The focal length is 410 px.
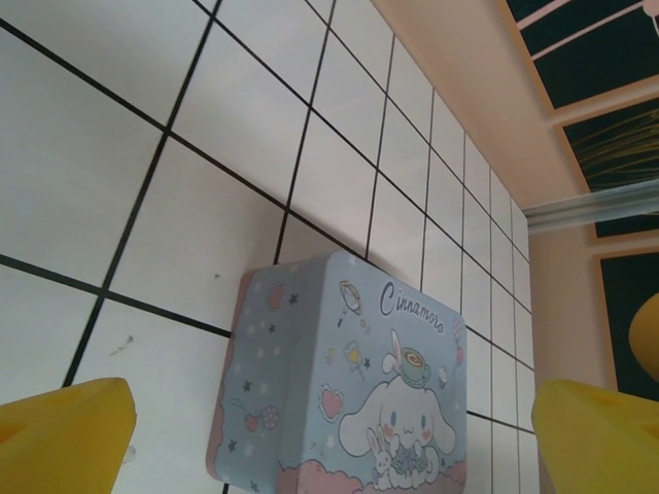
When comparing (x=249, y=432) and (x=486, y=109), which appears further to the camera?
(x=486, y=109)

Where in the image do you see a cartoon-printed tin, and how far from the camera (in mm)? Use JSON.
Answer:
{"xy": [350, 391], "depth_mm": 208}

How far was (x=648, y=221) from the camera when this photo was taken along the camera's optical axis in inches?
28.53

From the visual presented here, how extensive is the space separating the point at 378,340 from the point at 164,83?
0.196 meters

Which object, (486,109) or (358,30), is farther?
(486,109)

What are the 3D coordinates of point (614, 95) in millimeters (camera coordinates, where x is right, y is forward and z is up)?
(402, 565, 216)

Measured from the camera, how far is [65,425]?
72 mm

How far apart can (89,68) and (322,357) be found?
0.190 metres

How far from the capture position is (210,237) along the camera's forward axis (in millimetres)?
248

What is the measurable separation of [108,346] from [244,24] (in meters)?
0.241

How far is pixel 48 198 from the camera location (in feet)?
0.608

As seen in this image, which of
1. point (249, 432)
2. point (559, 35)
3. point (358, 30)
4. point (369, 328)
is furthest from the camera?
point (559, 35)

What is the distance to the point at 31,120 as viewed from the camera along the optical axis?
0.607ft

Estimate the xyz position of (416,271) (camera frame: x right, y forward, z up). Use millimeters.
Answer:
(95, 434, -23)

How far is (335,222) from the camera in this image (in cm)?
34.3

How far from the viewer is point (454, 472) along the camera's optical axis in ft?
0.907

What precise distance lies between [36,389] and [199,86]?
0.190 m

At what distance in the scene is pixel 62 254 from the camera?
0.609ft
